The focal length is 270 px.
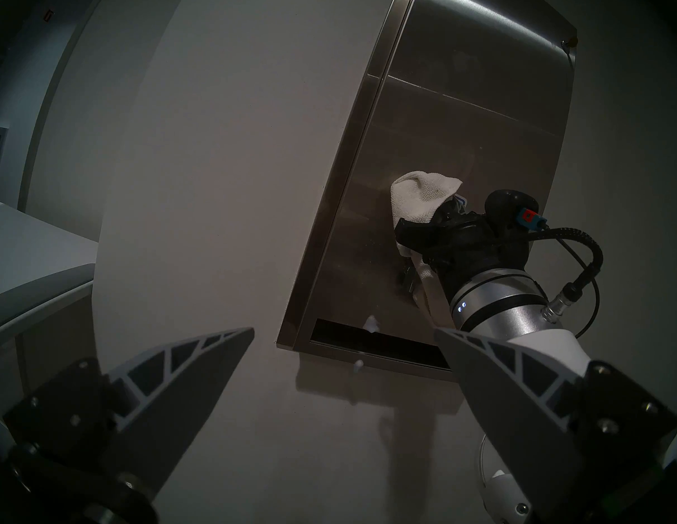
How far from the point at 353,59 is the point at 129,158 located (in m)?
0.35

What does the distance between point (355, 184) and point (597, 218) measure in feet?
1.80

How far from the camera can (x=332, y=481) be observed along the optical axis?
479mm

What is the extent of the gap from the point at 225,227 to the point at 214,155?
0.10 metres

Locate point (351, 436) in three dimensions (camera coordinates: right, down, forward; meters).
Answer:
(0.023, 0.314, 0.466)

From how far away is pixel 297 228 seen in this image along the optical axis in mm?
396

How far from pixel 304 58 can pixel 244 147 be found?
0.499 feet

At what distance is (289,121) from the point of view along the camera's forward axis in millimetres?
367

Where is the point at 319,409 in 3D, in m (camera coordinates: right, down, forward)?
(-0.032, 0.251, 0.447)

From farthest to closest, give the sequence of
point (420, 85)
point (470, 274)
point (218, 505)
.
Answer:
point (218, 505)
point (420, 85)
point (470, 274)

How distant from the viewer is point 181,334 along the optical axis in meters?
0.40

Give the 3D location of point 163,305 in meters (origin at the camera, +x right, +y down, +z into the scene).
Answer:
(-0.265, 0.066, 0.391)

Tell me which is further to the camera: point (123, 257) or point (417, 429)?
point (417, 429)

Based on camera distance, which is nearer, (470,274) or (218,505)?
(470,274)

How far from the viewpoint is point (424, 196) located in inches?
11.95

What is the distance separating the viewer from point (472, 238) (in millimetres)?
240

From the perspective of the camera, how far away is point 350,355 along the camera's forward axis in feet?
1.16

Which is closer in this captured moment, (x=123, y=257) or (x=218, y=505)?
(x=123, y=257)

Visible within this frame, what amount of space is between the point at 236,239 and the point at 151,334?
8.16 inches

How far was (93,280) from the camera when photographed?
36.5cm

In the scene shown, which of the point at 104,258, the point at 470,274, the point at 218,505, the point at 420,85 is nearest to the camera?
the point at 470,274

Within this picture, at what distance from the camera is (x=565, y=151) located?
17.35 inches

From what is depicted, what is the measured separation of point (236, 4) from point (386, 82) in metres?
0.26
